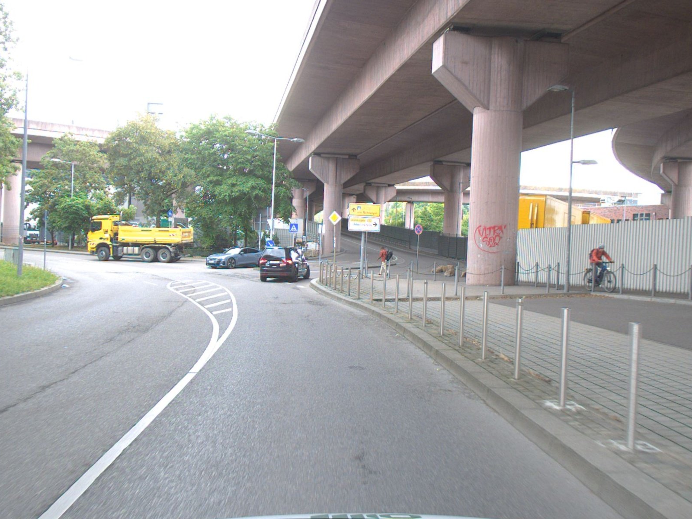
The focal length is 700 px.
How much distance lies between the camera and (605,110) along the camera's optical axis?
148ft

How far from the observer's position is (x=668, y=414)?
6826mm

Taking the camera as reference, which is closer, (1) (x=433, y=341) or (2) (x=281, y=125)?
(1) (x=433, y=341)

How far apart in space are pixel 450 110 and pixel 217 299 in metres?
43.8

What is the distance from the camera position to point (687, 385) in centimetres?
826

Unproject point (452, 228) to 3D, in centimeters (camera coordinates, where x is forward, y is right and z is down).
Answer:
(7754, 1174, -325)

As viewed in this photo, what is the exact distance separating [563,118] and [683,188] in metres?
20.9

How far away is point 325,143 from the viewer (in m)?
67.4

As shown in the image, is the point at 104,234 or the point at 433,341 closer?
the point at 433,341

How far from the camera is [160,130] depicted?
2478 inches

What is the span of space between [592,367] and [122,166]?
55.4 metres

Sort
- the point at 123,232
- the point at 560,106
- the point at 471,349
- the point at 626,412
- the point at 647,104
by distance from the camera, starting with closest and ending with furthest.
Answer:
1. the point at 626,412
2. the point at 471,349
3. the point at 647,104
4. the point at 560,106
5. the point at 123,232

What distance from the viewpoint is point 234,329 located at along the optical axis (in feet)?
46.4

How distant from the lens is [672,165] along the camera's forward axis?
208 feet

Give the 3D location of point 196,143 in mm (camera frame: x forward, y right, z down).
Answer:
(62559, -13459, -9975)

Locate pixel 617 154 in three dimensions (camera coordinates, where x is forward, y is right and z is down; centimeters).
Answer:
(8031, 3096, -1143)

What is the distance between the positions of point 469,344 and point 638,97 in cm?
3469

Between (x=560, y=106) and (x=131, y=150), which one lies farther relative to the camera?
(x=131, y=150)

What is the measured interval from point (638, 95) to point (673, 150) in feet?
74.9

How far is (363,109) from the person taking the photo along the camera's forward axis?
157 feet

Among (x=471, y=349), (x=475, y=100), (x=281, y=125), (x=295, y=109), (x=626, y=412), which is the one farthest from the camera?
(x=281, y=125)

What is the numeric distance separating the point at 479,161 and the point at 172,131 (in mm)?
41897

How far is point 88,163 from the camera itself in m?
71.6
